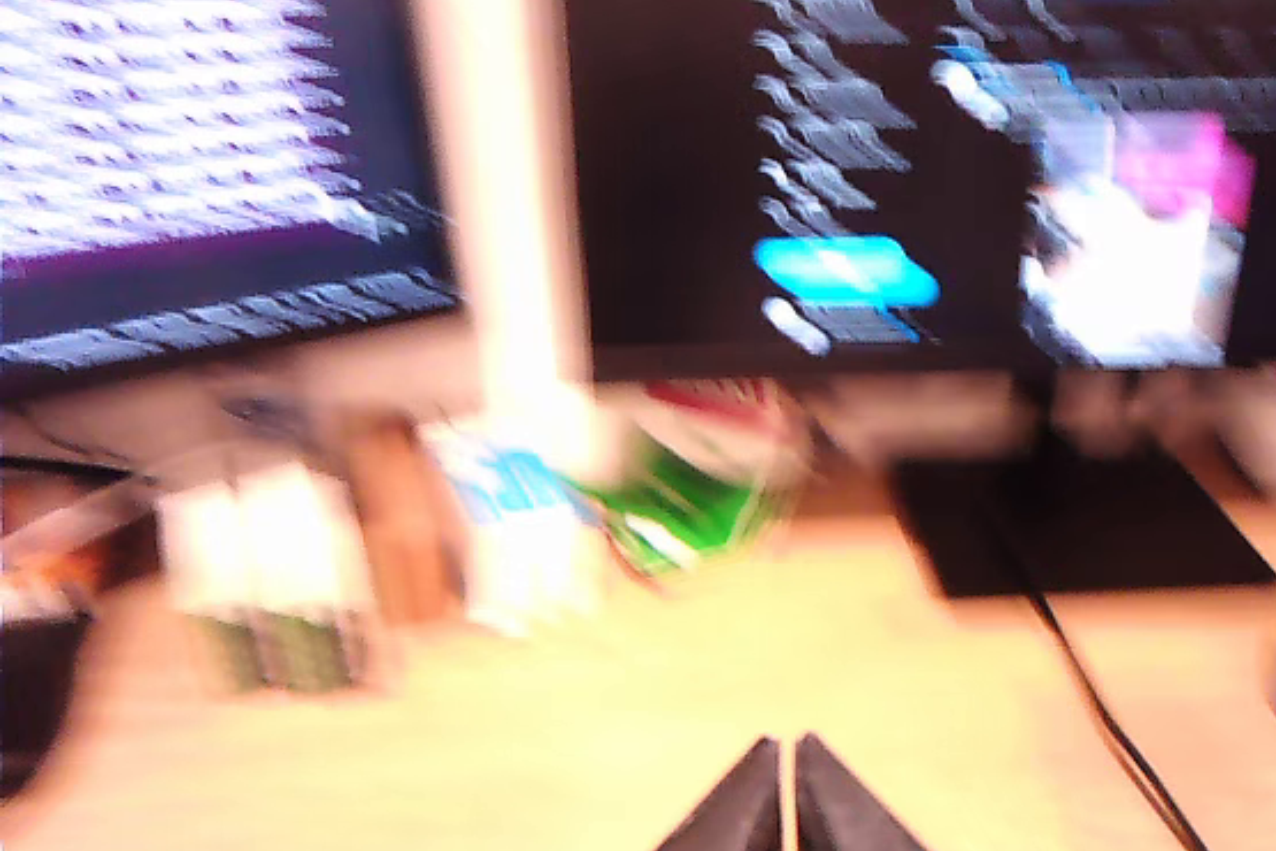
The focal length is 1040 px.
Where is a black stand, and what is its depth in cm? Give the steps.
Position in the image: (1090, 525)
Edge pixels: (903, 517), (1215, 504)
Size in the image = sqrt((1215 - 903)**2 + (517 - 504)**2) = 312 px
Actual size ~ 19.0 cm
Distance from the camera = focal length * actual size / size in the image = 1040 * 19.0 / 312 = 63.3 cm
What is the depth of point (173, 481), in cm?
58.4
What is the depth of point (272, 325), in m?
0.49
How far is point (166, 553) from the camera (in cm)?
59.2
